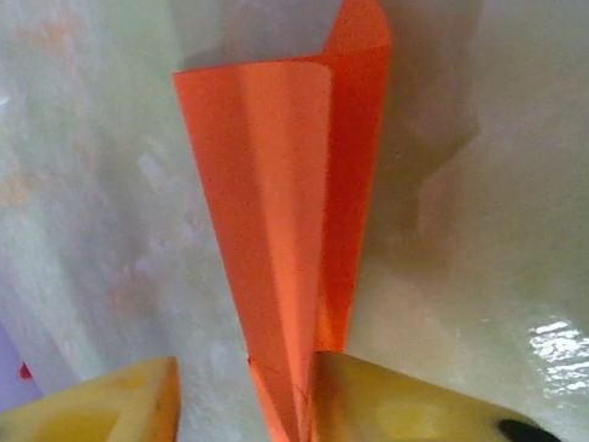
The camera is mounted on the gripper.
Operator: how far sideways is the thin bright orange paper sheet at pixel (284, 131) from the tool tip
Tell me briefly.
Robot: Looks like 1 centimetre to the right.
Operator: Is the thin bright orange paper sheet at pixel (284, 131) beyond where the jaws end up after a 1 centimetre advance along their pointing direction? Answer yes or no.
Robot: Yes
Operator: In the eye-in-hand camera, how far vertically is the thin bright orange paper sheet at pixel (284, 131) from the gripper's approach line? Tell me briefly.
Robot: 4 centimetres up in the wrist view.
